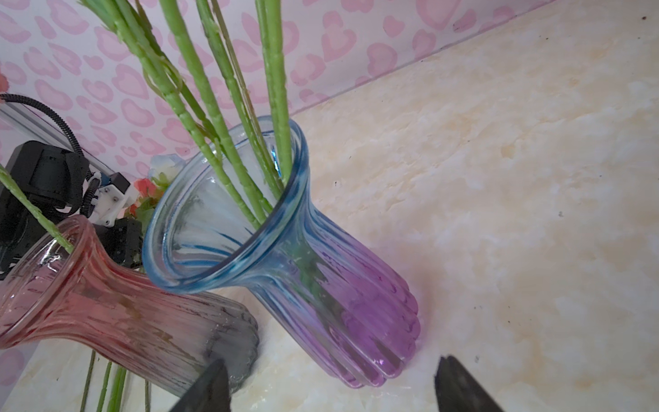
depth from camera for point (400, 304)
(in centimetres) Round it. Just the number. 24
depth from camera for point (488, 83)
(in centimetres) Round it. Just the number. 41
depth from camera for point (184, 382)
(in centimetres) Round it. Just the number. 30
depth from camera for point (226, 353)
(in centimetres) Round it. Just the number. 32
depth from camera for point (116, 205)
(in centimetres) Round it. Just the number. 47
